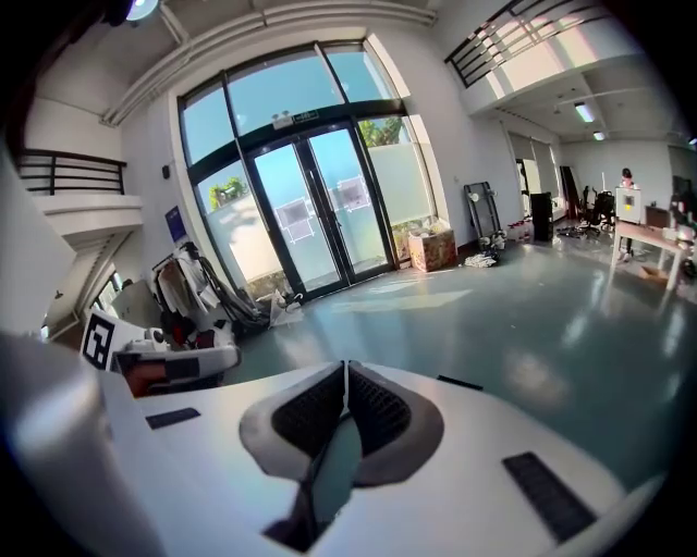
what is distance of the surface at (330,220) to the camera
2.3 m
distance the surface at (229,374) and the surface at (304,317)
1.2 m
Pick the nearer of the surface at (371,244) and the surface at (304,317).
the surface at (304,317)
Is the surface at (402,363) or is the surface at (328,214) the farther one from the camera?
the surface at (328,214)
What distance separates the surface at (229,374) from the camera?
1.4 m
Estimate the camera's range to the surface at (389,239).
2.5 m
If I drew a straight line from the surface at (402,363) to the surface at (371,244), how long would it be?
1.9 m
